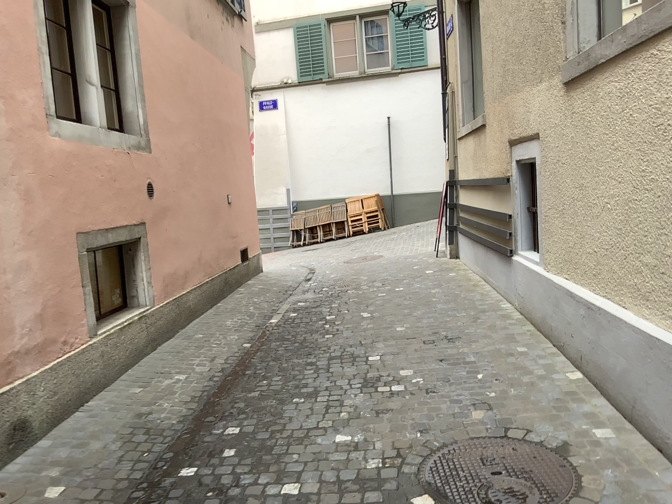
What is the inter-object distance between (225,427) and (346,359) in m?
1.37

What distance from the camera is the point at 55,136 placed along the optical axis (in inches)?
150

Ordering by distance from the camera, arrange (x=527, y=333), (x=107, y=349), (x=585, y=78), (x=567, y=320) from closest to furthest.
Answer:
(x=585, y=78)
(x=567, y=320)
(x=107, y=349)
(x=527, y=333)

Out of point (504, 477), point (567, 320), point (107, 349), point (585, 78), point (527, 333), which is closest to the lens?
point (504, 477)

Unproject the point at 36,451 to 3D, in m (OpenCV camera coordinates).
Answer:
(-1.71, 1.16, 3.26)

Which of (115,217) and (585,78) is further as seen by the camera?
(115,217)

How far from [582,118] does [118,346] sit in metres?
3.80

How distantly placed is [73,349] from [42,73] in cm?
185

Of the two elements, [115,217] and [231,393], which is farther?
[115,217]

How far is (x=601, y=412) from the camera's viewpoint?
3.14 m

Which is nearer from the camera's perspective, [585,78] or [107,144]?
[585,78]

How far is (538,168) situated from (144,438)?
11.7 ft

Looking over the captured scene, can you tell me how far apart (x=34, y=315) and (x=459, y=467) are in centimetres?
269

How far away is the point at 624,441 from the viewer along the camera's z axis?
2834mm

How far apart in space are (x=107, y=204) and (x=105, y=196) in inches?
2.6

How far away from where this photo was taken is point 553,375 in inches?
148

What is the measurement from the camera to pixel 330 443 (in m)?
3.15

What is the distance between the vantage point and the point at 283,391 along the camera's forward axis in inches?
159

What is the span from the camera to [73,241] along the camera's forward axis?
3.88 metres

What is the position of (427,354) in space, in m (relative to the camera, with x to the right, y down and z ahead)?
(0.79, 0.82, 4.51)

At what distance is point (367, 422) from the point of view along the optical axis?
337cm

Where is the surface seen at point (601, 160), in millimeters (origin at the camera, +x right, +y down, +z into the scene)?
(1605, -546, 3314)

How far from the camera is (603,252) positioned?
334 cm
